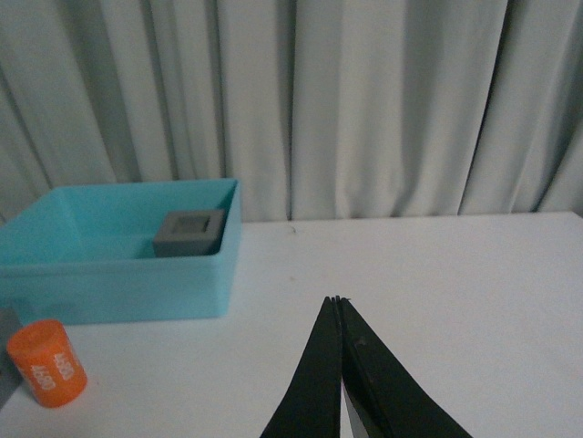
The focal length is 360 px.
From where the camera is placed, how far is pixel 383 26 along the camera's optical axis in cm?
52.8

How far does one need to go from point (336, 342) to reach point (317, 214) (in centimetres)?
62.7

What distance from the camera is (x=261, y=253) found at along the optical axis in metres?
0.614

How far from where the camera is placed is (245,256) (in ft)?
1.992

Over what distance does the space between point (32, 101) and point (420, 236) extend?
0.676 metres

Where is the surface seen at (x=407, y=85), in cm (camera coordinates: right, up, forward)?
(18.6, 22.1, 57.9)

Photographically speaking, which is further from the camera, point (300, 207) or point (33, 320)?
point (300, 207)

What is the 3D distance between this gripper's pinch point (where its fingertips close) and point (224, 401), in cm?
33.2

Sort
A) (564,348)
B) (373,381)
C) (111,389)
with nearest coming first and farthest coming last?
(373,381), (111,389), (564,348)

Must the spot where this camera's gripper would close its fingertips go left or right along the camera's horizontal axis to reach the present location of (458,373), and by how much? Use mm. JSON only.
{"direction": "right", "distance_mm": 178}

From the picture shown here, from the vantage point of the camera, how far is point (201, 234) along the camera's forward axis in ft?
1.652

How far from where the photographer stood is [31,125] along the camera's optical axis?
584 mm

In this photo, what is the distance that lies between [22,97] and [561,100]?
86.4 cm

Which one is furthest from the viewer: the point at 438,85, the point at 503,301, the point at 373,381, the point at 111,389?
the point at 438,85

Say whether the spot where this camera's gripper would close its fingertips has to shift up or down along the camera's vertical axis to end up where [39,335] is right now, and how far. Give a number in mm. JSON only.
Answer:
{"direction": "down", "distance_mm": 88}

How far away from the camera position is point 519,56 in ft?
1.754

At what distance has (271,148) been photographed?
2.062ft

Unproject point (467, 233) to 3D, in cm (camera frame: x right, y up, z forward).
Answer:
(32.0, -1.8, 65.7)

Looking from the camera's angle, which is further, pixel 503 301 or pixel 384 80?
pixel 384 80

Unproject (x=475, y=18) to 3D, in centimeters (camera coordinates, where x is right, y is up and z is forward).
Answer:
(25.8, 28.8, 50.5)

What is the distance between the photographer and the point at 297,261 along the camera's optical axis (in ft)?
1.941

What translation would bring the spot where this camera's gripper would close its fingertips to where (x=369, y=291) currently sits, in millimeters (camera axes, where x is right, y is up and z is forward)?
(104, -76, 426)

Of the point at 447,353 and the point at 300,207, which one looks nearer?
the point at 447,353

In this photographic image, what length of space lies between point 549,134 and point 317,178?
41.0 centimetres

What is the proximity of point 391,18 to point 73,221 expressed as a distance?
24.52 inches

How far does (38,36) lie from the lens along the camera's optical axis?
1.687 feet

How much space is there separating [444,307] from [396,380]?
47.5cm
